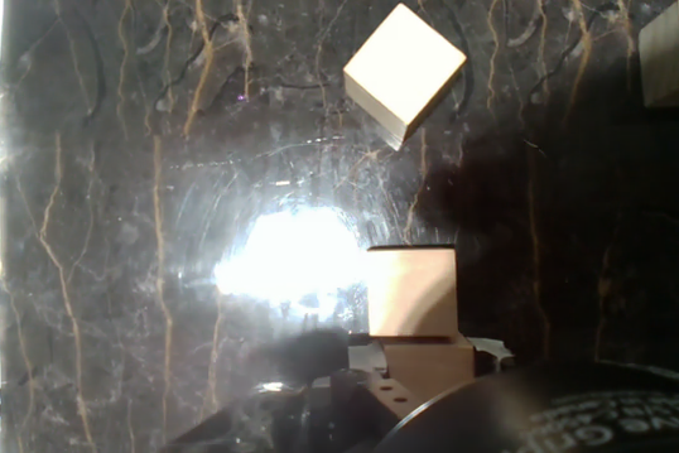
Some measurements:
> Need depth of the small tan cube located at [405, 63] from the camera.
194 mm.
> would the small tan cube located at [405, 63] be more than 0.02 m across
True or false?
True.
